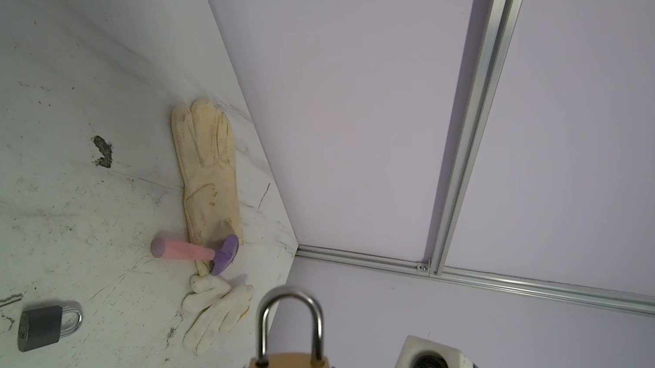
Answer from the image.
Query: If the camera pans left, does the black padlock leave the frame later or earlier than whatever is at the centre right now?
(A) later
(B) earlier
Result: A
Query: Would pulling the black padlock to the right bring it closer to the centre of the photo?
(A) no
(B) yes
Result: B
